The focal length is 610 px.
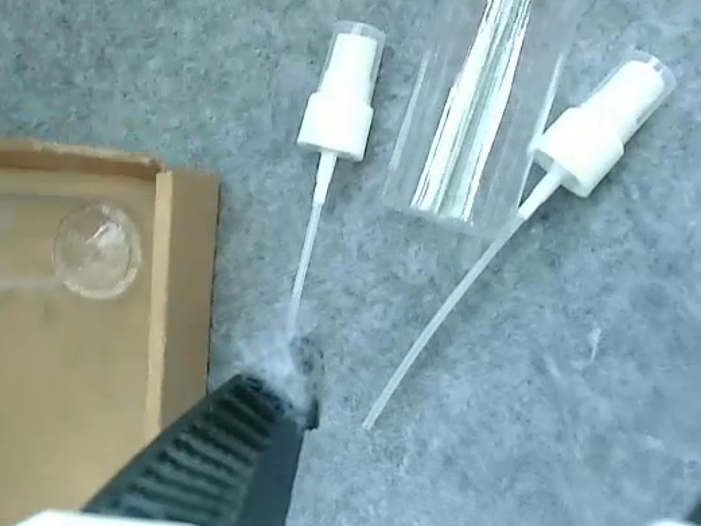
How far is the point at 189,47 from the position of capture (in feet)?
0.710

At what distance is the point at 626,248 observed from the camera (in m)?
0.197

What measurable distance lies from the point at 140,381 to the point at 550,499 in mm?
154

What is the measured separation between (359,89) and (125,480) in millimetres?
144

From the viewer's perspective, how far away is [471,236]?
20.5 centimetres

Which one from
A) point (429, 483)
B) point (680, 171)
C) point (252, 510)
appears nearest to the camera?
point (252, 510)

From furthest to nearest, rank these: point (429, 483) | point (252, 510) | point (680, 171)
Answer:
point (429, 483) > point (680, 171) > point (252, 510)

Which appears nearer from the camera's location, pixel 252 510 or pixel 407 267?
pixel 252 510

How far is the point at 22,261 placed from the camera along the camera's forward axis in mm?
234

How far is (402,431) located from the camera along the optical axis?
8.49 inches

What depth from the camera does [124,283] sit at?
0.227m

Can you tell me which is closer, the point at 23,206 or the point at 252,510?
the point at 252,510

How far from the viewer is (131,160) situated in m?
0.179

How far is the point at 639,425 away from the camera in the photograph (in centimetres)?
20.1

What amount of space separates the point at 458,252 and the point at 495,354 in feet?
0.122

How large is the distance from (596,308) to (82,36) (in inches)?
8.11

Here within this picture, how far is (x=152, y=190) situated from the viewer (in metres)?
0.222

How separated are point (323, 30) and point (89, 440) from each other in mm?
178

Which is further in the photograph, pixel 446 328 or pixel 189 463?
pixel 446 328

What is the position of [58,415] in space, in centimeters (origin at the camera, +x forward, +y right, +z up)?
(23.8, -11.5, -6.0)

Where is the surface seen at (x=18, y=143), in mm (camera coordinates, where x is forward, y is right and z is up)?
(187, -103, 37)

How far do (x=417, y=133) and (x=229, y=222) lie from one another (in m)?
0.074

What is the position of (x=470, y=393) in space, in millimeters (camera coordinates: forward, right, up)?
(210, 41, -45)
